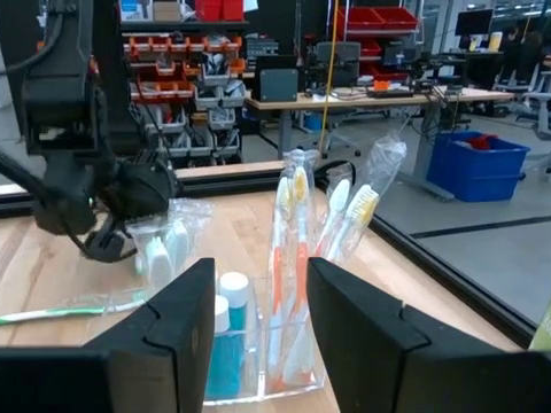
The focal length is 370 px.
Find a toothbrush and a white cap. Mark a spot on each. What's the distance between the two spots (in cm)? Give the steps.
Toothbrush: at (282, 207), depth: about 34.0 cm
White cap: at (234, 281), depth: about 30.6 cm
Offset in the image plane: about 7.6 cm
Depth offset = 34.0 - 30.6 = 3.4 cm
Total distance = sqrt(offset in the image plane^2 + depth offset^2) = sqrt(7.6^2 + 3.4^2) = 8.3 cm
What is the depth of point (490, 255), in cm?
210.1
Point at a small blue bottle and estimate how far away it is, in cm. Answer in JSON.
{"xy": [224, 373], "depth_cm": 29.7}
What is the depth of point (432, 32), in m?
4.90
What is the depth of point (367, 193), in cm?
29.5
